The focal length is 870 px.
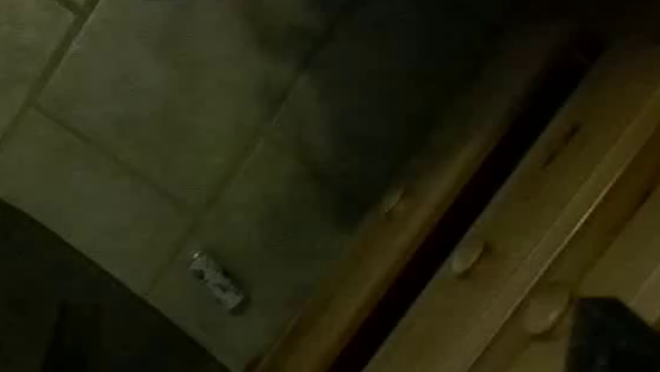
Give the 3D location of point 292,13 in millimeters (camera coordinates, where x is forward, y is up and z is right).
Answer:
(1326, 257, -59)

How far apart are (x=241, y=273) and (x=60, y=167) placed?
0.329m

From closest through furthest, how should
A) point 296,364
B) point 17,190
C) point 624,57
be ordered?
point 624,57, point 296,364, point 17,190

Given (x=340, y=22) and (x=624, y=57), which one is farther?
(x=340, y=22)

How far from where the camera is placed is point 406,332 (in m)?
0.945

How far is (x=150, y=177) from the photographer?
133.1 cm

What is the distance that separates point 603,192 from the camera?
76.4 cm

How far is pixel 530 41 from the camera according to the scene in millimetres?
1147

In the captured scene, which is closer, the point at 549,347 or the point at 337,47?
the point at 549,347

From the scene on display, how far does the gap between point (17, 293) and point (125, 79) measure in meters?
0.382

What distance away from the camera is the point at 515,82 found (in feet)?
3.507

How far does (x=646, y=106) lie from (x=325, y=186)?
2.054 ft

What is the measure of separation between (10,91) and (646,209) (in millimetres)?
950

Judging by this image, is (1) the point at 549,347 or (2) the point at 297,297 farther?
(2) the point at 297,297

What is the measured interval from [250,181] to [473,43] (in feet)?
1.271

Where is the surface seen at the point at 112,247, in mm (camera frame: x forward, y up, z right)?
(1336, -96, -340)

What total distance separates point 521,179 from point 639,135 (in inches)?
7.02

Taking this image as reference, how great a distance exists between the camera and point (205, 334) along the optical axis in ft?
4.502

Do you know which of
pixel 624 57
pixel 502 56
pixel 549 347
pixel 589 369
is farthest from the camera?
pixel 502 56

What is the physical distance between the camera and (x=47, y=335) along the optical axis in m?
1.338

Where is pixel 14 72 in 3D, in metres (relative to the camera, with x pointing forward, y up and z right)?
(1.285, 0.176, -0.480)

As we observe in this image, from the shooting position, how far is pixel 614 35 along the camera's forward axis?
100.9 centimetres

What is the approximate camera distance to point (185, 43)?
1.312 m
